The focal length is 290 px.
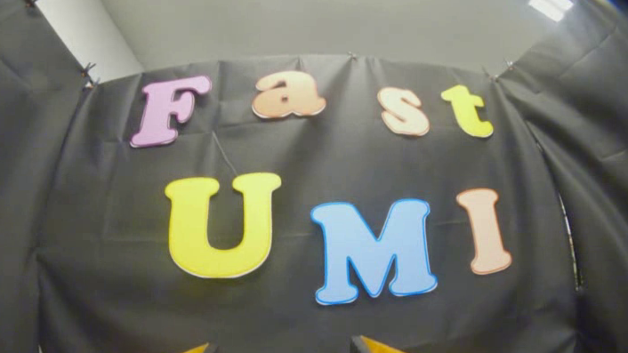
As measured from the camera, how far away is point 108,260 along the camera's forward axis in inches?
25.56

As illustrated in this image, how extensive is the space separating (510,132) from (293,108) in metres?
0.94

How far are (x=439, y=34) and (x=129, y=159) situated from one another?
2484 millimetres

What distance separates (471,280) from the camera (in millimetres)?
732

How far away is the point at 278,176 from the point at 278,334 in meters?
0.51

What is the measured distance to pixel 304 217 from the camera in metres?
0.80

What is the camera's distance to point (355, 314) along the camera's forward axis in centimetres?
67.5

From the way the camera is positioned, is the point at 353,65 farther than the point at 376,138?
Yes

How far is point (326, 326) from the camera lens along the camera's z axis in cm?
65.4

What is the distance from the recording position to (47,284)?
0.54 metres

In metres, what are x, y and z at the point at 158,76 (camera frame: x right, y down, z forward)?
(-0.665, -0.546, 1.074)

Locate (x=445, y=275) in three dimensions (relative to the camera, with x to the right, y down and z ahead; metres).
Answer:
(0.403, 0.313, 0.739)

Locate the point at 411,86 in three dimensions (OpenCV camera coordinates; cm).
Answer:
(42.0, -44.3, 111.5)

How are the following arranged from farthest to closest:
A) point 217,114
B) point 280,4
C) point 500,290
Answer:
1. point 280,4
2. point 217,114
3. point 500,290

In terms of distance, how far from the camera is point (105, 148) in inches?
33.44

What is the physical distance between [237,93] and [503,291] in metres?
1.24

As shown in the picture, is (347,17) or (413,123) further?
(347,17)

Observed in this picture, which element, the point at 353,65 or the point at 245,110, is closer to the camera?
the point at 245,110

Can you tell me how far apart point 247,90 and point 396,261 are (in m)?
0.86

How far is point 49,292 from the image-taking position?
0.53 meters

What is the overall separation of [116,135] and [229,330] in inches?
34.66

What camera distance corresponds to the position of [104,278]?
0.62 metres

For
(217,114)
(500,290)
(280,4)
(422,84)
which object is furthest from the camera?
(280,4)
